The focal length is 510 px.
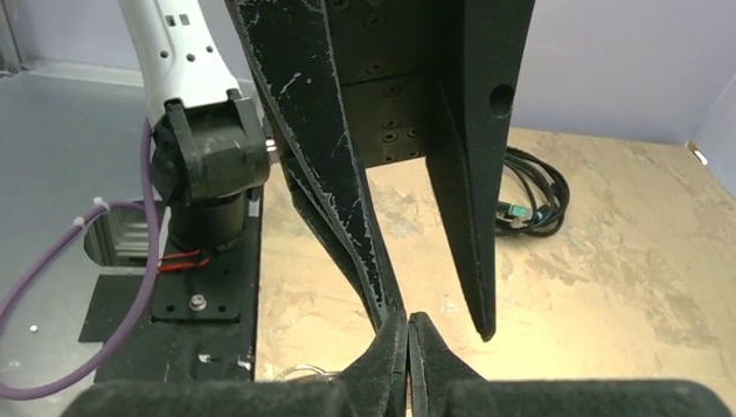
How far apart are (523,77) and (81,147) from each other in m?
0.581

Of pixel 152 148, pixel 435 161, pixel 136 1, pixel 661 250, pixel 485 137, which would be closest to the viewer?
pixel 485 137

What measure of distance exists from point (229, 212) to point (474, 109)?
355 mm

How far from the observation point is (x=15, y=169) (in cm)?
52.6

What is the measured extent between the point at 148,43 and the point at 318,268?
9.51 inches

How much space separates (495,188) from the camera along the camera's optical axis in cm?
15.0

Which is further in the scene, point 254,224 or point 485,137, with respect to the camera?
point 254,224

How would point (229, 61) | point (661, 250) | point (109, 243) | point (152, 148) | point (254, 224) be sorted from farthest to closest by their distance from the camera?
point (229, 61) → point (661, 250) → point (254, 224) → point (109, 243) → point (152, 148)

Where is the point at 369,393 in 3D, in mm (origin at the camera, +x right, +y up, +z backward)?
(0, -30, -81)

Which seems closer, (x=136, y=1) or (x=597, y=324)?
(x=136, y=1)

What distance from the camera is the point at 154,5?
391mm

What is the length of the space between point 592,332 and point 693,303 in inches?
6.25

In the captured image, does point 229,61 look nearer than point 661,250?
No

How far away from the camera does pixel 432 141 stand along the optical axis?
178 millimetres

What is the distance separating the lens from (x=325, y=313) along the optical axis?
0.465 meters

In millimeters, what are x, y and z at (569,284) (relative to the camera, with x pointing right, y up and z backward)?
(223, -84, -541)

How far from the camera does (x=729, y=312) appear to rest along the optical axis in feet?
1.809

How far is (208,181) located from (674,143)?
828 millimetres

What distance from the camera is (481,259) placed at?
0.511 ft

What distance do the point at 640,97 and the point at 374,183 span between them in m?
0.496

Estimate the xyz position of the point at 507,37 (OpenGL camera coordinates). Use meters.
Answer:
(0.037, 0.045, -0.131)

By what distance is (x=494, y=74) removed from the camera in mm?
137

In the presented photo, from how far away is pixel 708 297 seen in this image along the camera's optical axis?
56.4 cm
